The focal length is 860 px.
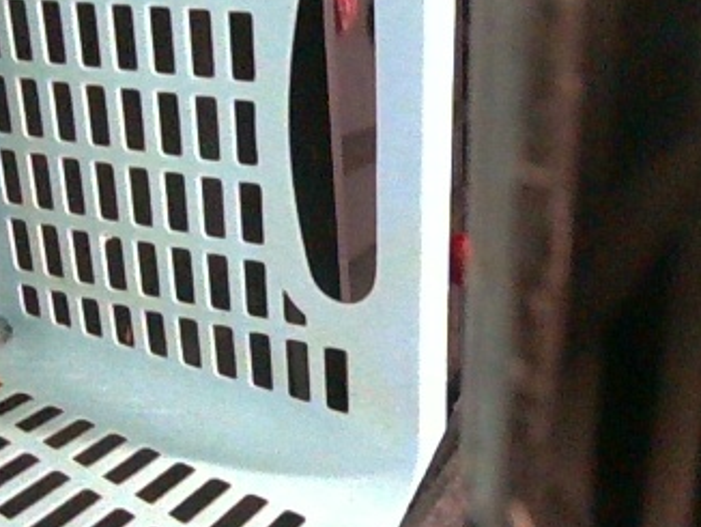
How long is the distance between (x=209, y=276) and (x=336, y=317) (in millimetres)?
56

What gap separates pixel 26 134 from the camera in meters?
0.340

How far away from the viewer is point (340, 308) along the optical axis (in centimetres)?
29.1

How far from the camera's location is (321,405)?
313mm

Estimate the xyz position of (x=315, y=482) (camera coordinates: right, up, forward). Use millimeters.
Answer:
(-11, -76, 304)

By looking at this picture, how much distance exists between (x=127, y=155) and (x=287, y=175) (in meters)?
0.069

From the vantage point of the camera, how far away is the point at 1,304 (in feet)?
1.249

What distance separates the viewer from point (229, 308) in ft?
1.068

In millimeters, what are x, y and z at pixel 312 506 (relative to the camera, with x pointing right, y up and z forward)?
(-12, -81, 294)

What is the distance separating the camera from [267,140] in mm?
287

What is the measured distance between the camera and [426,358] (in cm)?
27.2

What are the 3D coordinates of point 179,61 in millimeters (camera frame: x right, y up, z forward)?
(-57, 68, 292)

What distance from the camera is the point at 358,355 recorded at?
0.291 metres

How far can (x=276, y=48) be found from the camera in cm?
27.2
